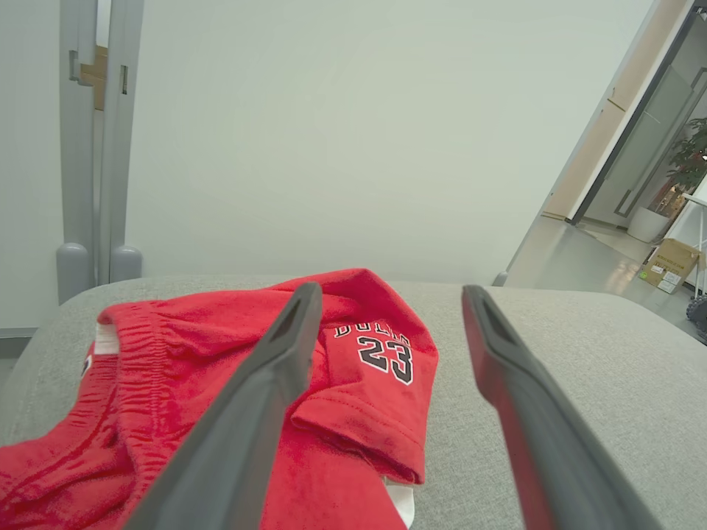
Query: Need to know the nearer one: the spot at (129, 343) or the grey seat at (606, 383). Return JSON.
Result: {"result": "spot at (129, 343)"}
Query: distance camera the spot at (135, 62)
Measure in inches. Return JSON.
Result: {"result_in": 19.0}
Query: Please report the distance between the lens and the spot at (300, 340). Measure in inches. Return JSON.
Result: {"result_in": 3.6}
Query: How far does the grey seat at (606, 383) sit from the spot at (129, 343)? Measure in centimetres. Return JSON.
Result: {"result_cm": 48.9}
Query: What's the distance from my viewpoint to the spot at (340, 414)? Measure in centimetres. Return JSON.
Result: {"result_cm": 16.8}
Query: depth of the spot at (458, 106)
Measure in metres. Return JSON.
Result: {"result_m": 0.709}
